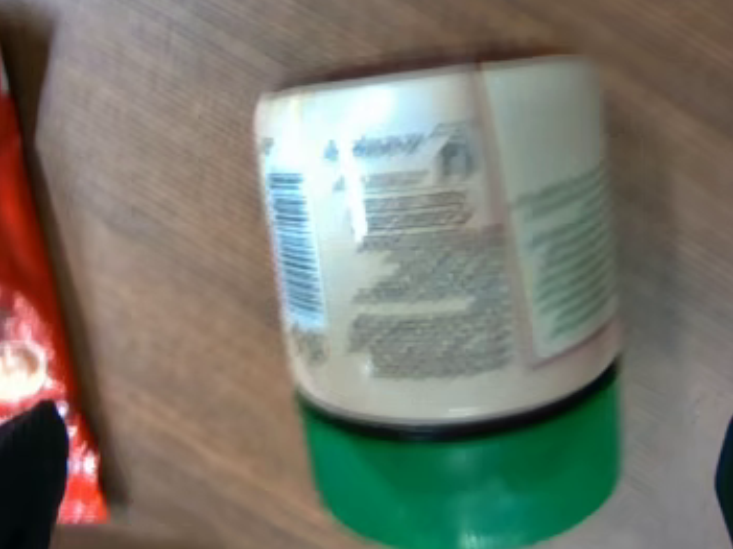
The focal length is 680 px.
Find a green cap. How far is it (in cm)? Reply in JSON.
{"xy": [443, 497], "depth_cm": 11.8}
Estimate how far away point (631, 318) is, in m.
0.176
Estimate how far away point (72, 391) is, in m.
0.184
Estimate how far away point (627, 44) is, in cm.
16.5
